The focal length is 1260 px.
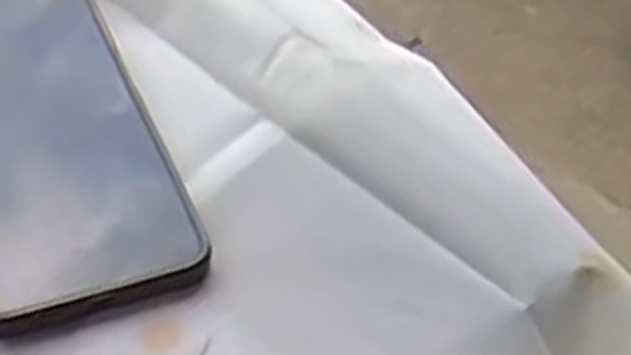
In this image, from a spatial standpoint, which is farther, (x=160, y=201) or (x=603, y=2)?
(x=603, y=2)

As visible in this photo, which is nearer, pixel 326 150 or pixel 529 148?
pixel 326 150

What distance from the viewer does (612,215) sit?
3.985ft

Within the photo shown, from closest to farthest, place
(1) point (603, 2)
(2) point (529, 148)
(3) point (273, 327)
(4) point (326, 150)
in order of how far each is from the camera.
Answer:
(3) point (273, 327), (4) point (326, 150), (2) point (529, 148), (1) point (603, 2)

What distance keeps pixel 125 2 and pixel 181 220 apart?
11.0cm

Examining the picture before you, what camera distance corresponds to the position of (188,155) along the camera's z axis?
0.428 m

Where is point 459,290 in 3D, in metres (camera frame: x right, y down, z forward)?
(0.044, 0.035, 0.393)

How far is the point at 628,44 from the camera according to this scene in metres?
1.398

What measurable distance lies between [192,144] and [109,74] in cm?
3.9

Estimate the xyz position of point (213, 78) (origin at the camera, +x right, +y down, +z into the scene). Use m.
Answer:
(-0.036, -0.035, 0.450)

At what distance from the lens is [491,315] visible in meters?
0.386

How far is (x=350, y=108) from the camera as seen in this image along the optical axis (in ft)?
1.443

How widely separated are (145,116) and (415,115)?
0.320 feet

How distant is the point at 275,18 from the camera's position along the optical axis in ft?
1.527

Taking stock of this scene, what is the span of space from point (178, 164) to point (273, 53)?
0.176 feet

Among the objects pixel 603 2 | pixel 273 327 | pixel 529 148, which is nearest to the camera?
pixel 273 327

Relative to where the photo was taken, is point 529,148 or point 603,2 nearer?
point 529,148

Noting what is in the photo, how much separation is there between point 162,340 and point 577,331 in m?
0.126

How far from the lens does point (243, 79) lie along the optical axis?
1.457 feet

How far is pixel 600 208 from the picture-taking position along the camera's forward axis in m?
1.220

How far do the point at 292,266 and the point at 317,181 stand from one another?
0.036 m

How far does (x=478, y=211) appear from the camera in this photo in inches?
16.38

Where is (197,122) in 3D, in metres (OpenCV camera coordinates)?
(-0.041, -0.019, 0.439)
